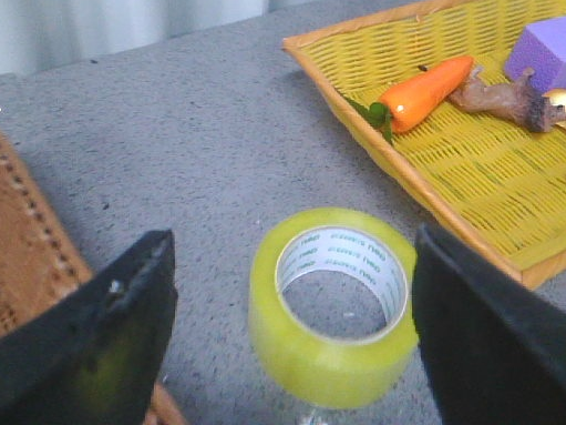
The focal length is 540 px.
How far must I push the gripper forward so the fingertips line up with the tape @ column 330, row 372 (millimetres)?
136 mm or so.
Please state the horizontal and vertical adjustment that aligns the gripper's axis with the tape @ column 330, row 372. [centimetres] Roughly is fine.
It's 2 cm to the right and 15 cm down.
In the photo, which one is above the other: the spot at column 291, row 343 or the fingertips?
In the photo, the fingertips are above the spot at column 291, row 343.
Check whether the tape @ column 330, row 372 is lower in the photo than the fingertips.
Yes.
